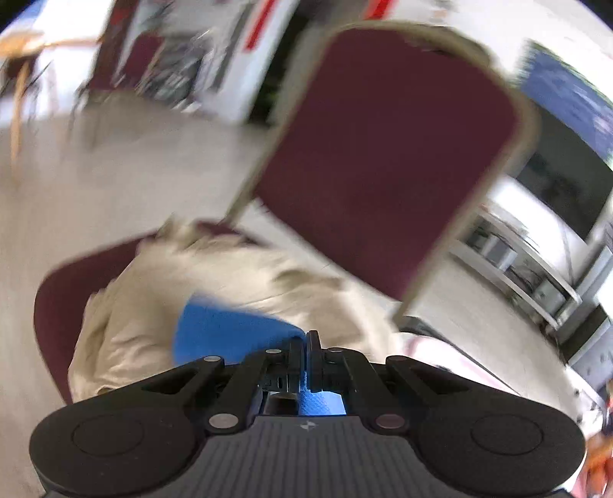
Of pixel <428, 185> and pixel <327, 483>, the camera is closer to pixel <327, 483>.
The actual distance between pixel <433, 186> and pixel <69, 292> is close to 52.3 centimetres.
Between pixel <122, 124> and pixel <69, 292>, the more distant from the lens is pixel <122, 124>.
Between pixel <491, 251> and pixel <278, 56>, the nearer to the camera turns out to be pixel <491, 251>.
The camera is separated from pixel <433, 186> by 39.9 centimetres.
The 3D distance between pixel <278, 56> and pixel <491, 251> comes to 313.5 centimetres.
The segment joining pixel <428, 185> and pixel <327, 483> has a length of 43.6 centimetres.
